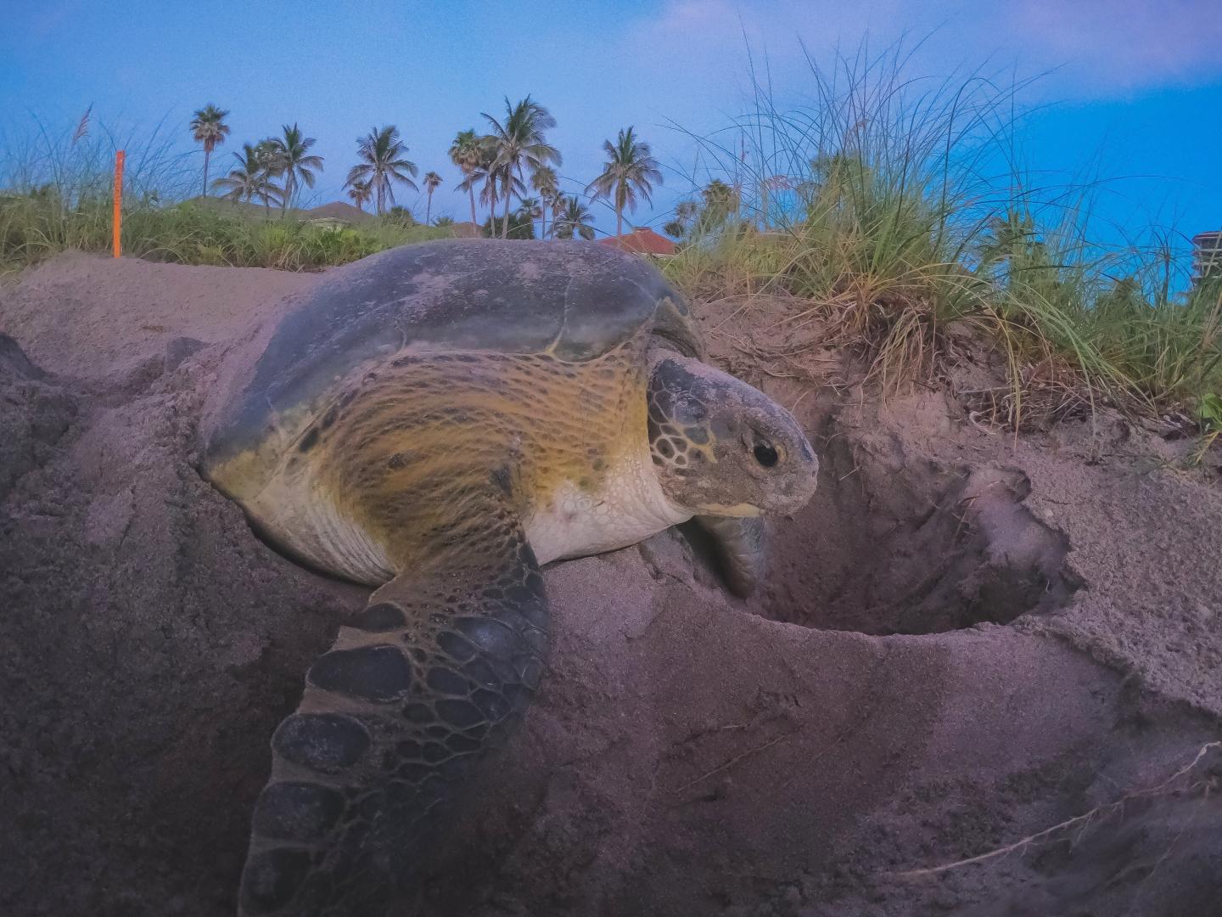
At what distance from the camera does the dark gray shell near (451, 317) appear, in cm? About 118.0 cm from the camera.
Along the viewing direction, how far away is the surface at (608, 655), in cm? Estimated at 114.3 cm.
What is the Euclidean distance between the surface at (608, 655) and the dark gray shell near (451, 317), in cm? Approximately 51.1 cm.
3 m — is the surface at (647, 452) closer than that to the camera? yep
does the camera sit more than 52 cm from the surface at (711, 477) yep
